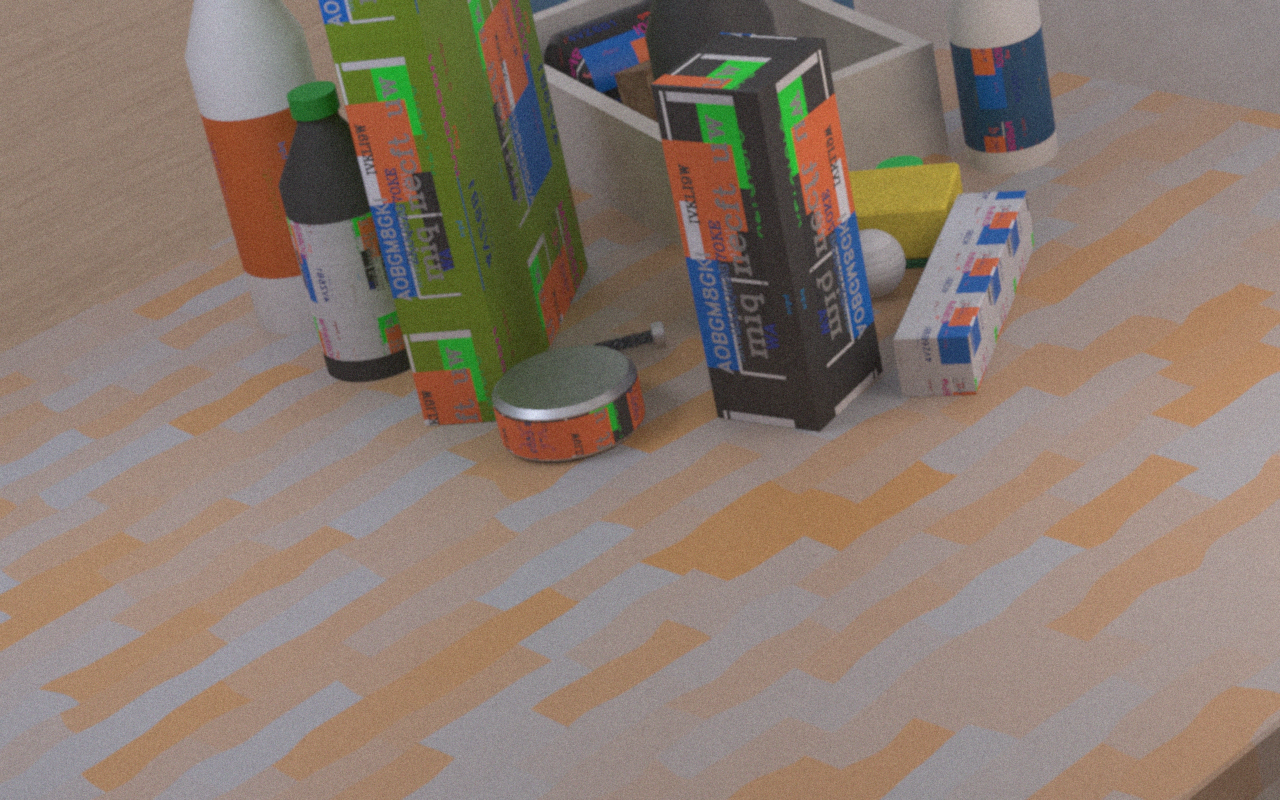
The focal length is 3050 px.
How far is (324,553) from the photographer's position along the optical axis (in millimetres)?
1690

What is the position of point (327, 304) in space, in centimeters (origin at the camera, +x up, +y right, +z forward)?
(5.8, -19.0, 185.3)

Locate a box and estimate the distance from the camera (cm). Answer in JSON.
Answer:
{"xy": [964, 295], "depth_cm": 173.6}

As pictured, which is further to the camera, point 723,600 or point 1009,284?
point 1009,284

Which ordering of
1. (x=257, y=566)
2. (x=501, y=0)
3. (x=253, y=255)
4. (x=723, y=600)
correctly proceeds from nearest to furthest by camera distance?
(x=723, y=600) → (x=257, y=566) → (x=501, y=0) → (x=253, y=255)

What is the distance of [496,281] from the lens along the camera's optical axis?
1774mm

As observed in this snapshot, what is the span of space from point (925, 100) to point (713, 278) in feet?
1.194

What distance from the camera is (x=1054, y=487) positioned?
63.06 inches

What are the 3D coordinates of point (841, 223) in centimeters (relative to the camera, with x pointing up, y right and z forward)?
(9.8, 11.2, 169.7)

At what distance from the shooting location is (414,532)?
1.691 metres

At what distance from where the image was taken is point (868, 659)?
1.489 m

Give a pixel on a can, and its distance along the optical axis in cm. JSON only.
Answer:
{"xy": [568, 404], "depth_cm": 171.6}

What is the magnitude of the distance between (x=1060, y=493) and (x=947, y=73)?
1.991 feet

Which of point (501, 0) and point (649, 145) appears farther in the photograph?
point (649, 145)

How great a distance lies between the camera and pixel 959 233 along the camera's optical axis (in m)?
1.810

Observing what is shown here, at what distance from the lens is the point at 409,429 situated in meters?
1.805

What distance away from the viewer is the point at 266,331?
196.8 centimetres

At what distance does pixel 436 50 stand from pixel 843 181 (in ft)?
0.782

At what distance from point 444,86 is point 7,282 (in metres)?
2.814
